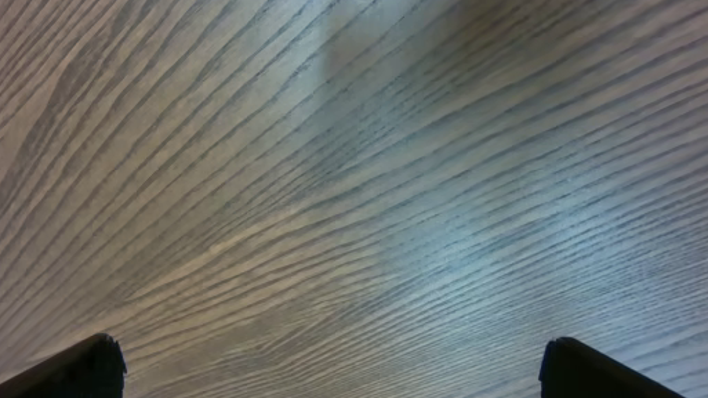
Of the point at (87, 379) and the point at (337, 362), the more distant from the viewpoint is the point at (337, 362).
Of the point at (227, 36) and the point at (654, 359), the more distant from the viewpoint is the point at (654, 359).
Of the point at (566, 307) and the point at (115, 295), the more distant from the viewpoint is the point at (115, 295).
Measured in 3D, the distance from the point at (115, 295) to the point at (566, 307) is 27 centimetres.
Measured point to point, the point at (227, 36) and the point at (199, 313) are 18 centimetres apart.
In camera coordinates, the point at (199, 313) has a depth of 28 centimetres.
